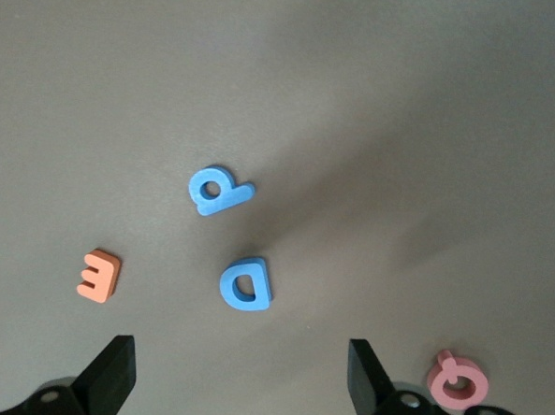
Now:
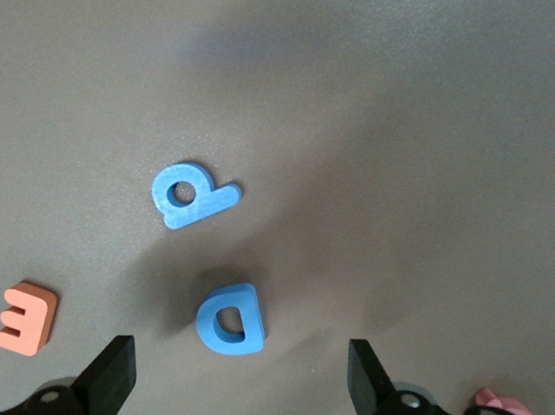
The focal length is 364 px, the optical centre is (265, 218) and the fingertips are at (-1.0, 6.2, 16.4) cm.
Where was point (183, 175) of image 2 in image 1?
[212, 176]
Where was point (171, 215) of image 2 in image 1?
[203, 205]
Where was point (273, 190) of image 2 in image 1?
[280, 188]
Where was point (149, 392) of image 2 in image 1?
[184, 335]
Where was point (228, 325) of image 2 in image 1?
[243, 288]
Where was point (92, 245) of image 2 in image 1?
[145, 225]
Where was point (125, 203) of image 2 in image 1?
[170, 195]
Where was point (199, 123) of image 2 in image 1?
[226, 135]
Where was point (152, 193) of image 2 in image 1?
[189, 189]
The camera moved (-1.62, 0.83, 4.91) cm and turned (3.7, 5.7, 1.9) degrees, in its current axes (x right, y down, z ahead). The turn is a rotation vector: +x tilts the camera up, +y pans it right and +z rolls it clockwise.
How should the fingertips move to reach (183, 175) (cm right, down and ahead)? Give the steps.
Same point in image 1: (212, 176)
Lens distortion: small
Without the rotation = (212, 176) rotated by (-3.7, -5.7, -1.9) degrees = (174, 202)
Parallax in y = 202 − 175 = 27 px
Pixels from centre = 202 − 218 = -16 px
Depth = (focal length × move down − pixels from centre × move ahead) ÷ parallax = (364 × 0.83 − (-16) × 4.91) ÷ 27 = (302.12 − (-78.56)) ÷ 27 = 380.68 ÷ 27 = 14.1 cm
Right of the camera = (x − centre x) × depth ÷ focal length = (183 − 265) × 14.1 ÷ 364 = -3.2 cm
Down from the camera = (y − centre y) × depth ÷ focal length = (175 − 218) × 14.1 ÷ 364 = -1.7 cm
From the fingertips = (right, down, depth) − fingertips = (-3.2, -1.7, 14.1) − (-1.0, 6.2, 16.4) = (-2.2, -7.9, -2.3) cm
Between the fingers? no
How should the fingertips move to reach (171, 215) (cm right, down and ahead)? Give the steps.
Same point in image 1: (203, 205)
Lens distortion: small
Without the rotation = (203, 205) rotated by (-3.7, -5.7, -1.9) degrees = (165, 231)
Parallax in y = 231 − 215 = 16 px
Pixels from centre = 231 − 218 = 13 px
Depth = (focal length × move down − pixels from centre × move ahead) ÷ parallax = (364 × 0.83 − 13 × 4.91) ÷ 16 = (302.12 − 63.83) ÷ 16 = 238.29 ÷ 16 = 14.9 cm
Right of the camera = (x − centre x) × depth ÷ focal length = (171 − 265) × 14.9 ÷ 364 = -3.8 cm
Down from the camera = (y − centre y) × depth ÷ focal length = (215 − 218) × 14.9 ÷ 364 = -0.1 cm
From the fingertips = (right, down, depth) − fingertips = (-3.8, -0.1, 14.9) − (-1.0, 6.2, 16.4) = (-2.8, -6.3, -1.5) cm
Between the fingers? no
